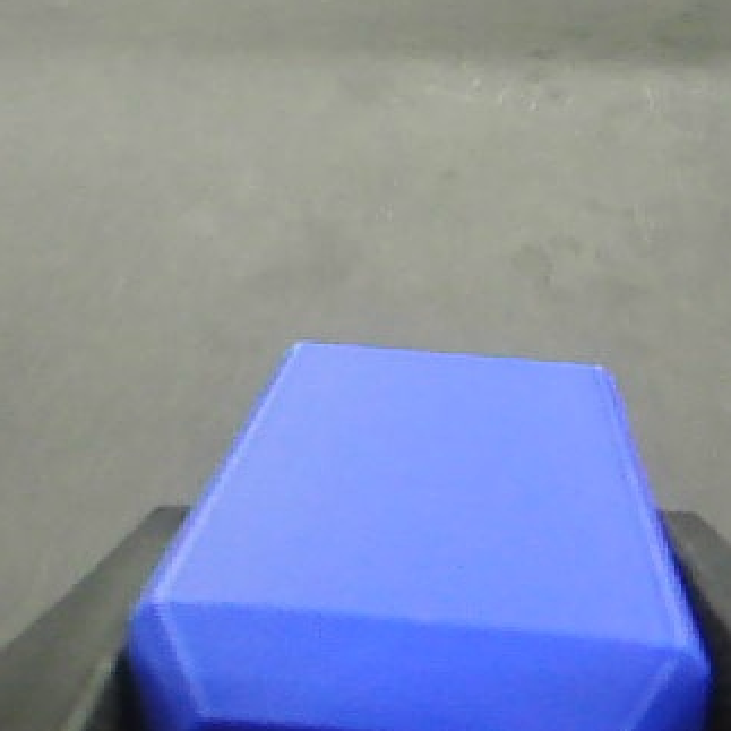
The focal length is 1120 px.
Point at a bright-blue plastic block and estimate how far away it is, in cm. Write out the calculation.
Location: (413, 632)
Edges: (134, 617), (691, 617)
Apparent size = 691 - 134 = 557 px
Actual size ≈ 4.6 cm
Depth = focal length * actual size / apparent size = 1120 * 4.6 / 557 = 9.2 cm
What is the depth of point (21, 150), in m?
0.60
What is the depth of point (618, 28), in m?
0.74
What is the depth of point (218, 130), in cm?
62.3
